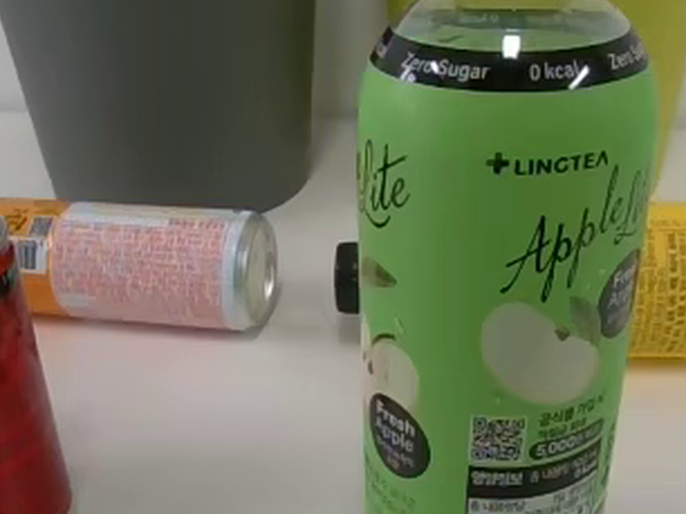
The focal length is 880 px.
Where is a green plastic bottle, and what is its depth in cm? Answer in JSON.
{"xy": [507, 160], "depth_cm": 15.9}
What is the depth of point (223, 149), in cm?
46.8
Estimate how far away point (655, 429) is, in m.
0.330
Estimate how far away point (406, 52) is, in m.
0.167
